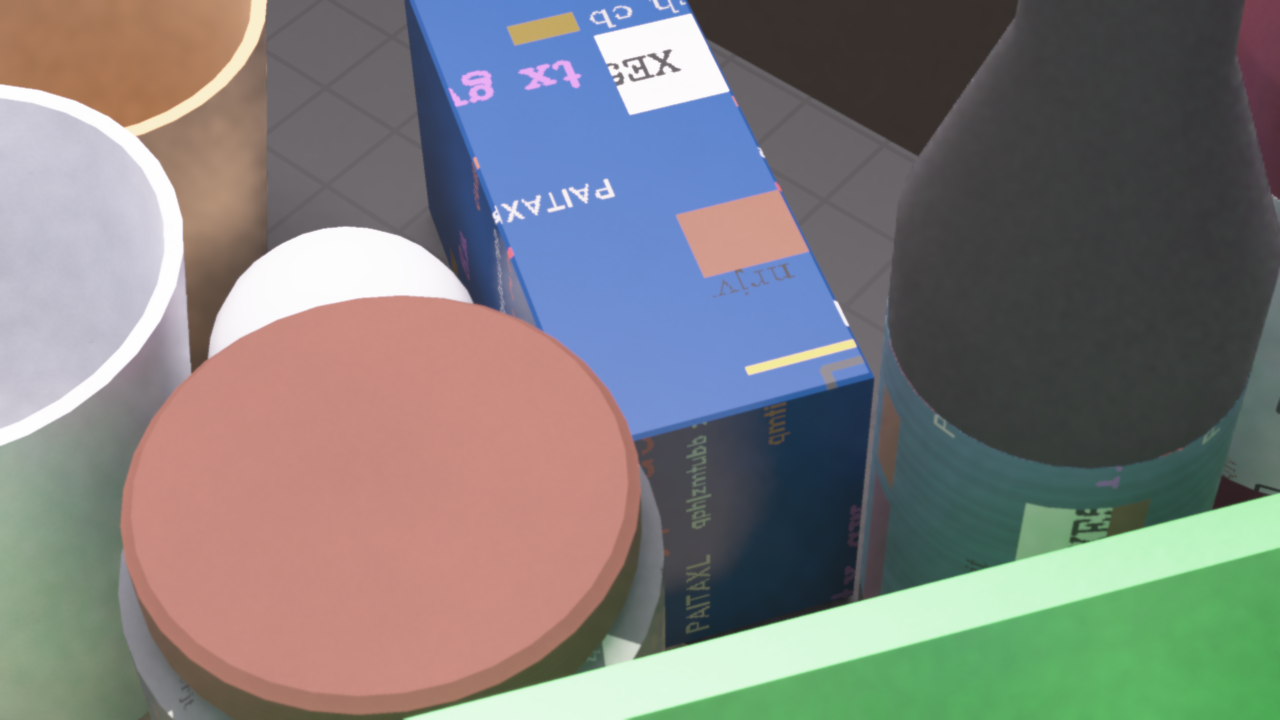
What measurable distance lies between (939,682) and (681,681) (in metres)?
0.042

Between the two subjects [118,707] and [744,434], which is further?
[118,707]

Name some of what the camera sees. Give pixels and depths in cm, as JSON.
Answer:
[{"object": "jar", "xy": [385, 520], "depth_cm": 37.6}]

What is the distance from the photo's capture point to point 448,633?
36.3cm

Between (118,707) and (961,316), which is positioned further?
(118,707)

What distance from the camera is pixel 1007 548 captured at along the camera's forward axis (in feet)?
1.300

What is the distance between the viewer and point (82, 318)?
47.3cm

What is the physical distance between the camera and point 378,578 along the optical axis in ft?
1.211

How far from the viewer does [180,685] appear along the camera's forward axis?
37.7cm

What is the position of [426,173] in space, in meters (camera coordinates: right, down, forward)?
(-0.049, -0.043, 0.557)

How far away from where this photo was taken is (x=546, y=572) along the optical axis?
0.370 m

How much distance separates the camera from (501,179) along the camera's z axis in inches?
18.73

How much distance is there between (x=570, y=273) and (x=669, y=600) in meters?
0.070

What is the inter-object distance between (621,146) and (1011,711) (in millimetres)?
157

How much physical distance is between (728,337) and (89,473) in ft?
0.393

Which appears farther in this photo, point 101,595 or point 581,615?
point 101,595

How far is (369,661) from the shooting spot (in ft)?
1.180

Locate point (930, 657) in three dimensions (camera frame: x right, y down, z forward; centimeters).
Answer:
(4.3, 4.4, 35.5)
